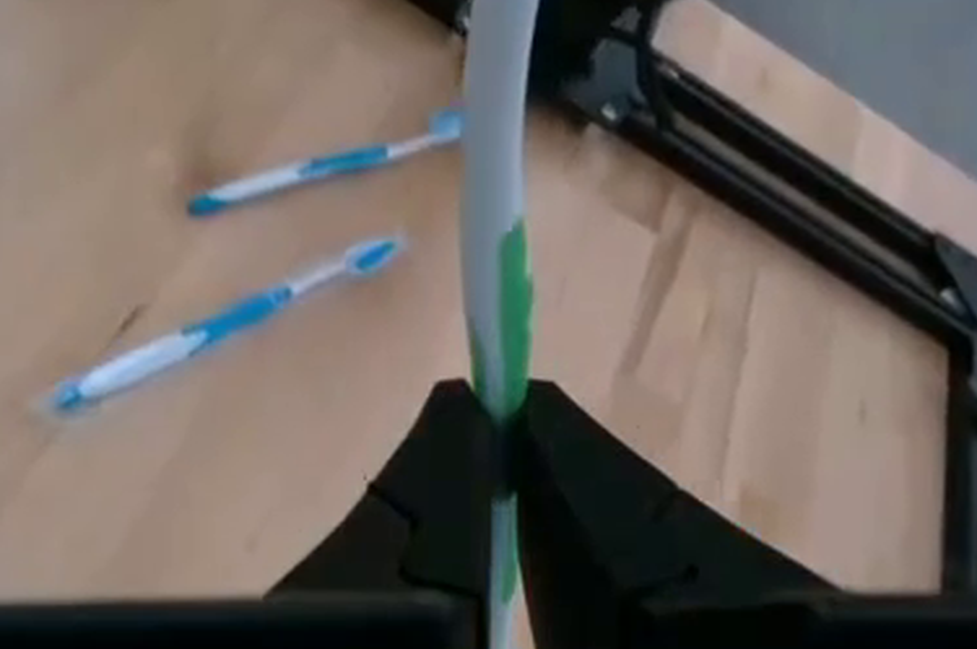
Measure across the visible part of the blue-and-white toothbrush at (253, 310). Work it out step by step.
Actual size ≈ 19.2 cm
Opposite edges: (53, 405), (400, 242)
Size in pixels = √((400 − 53)² + (405 − 242)²) = 383 px
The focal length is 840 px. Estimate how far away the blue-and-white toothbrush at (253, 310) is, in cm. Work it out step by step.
Distance = focal length × actual size / size in pixels = 840 × 19.2 / 383 = 42.1 cm
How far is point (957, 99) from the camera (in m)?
2.455
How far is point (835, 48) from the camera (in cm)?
233.9
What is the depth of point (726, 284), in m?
0.547
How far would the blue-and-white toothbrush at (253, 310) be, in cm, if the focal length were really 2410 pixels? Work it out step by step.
Distance = focal length × actual size / size in pixels = 2410 × 19.2 / 383 = 120.8 cm
